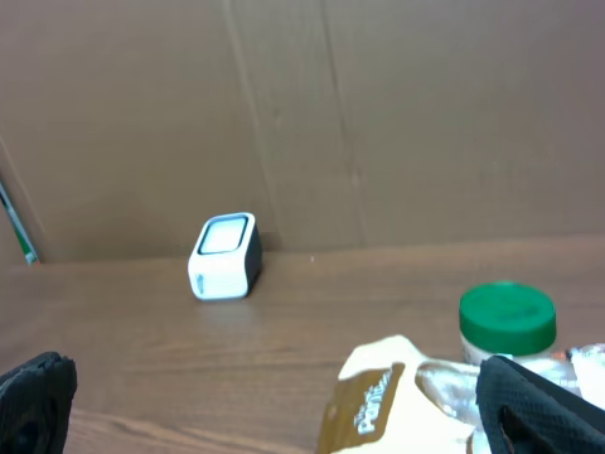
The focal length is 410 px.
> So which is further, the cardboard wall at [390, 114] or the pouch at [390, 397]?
the cardboard wall
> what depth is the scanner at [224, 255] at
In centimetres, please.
~58.7 cm
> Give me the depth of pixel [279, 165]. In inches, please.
~26.3 in
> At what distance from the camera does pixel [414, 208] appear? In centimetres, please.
~62.6 cm
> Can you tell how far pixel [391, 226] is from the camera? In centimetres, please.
~64.9 cm
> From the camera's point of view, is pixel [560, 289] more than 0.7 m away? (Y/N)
N
